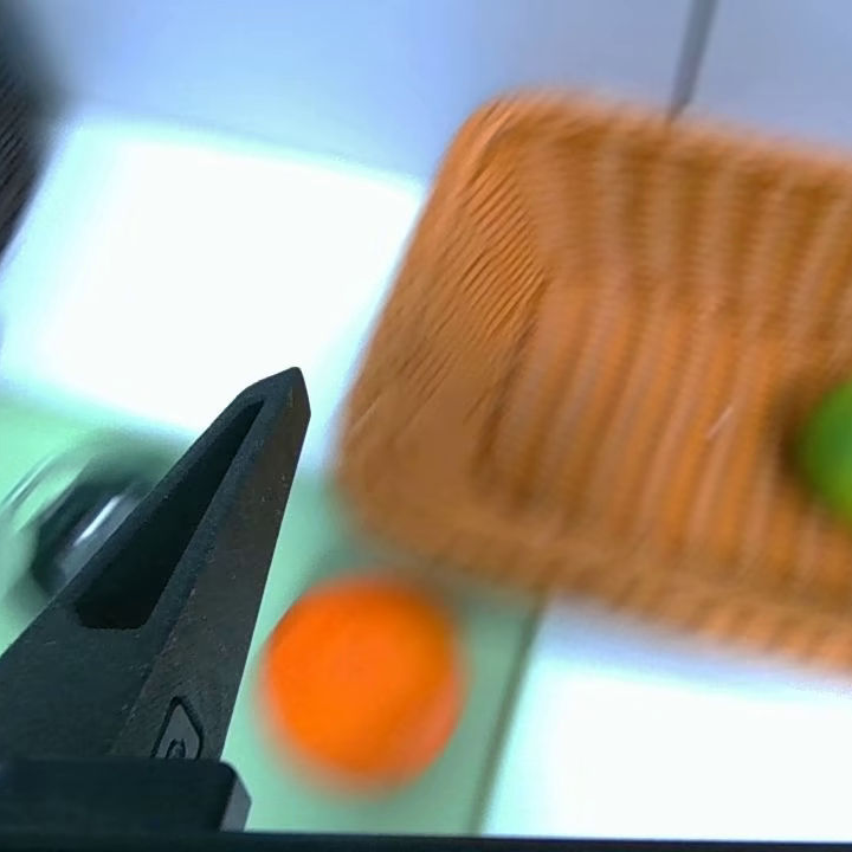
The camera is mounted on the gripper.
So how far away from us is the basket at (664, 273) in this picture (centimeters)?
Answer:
36.8
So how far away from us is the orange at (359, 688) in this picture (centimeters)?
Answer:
25.1
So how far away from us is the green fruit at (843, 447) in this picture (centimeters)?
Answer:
29.3
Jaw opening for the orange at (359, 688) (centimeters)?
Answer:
7.2
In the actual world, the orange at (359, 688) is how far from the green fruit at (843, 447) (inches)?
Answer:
7.7
